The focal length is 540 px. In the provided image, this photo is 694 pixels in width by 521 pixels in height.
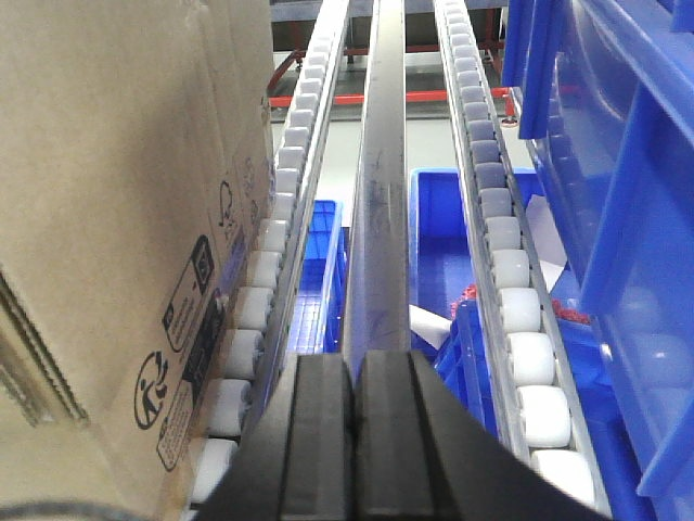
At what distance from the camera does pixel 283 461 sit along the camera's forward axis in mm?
76

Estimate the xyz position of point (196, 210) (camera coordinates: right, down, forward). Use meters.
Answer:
(-0.074, -0.016, 0.263)

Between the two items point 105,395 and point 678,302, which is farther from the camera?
point 678,302

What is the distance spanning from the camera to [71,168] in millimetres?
156

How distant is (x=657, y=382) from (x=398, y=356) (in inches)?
8.46

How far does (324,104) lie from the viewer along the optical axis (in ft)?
1.960

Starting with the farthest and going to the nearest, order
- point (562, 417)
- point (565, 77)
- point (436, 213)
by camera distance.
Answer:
point (436, 213), point (565, 77), point (562, 417)

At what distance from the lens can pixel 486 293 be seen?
0.362 m

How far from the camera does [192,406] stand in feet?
0.888

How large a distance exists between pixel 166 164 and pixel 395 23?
540 mm

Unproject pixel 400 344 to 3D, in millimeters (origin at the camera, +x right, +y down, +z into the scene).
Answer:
(28, 53, 277)

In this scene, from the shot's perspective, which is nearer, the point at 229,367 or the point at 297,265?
the point at 229,367

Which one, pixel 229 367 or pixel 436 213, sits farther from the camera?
pixel 436 213

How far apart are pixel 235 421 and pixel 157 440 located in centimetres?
8.0

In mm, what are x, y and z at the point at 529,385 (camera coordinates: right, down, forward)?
(101, 80, 299)

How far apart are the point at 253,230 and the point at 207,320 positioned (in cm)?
12.2

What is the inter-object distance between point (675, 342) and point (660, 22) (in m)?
0.136

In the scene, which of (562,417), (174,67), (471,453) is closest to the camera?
(471,453)

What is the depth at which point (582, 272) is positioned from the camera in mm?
357

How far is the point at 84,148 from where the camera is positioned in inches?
6.41

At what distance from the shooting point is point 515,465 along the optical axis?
0.071 metres

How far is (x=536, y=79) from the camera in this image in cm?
41.7

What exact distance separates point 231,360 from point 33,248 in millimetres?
205
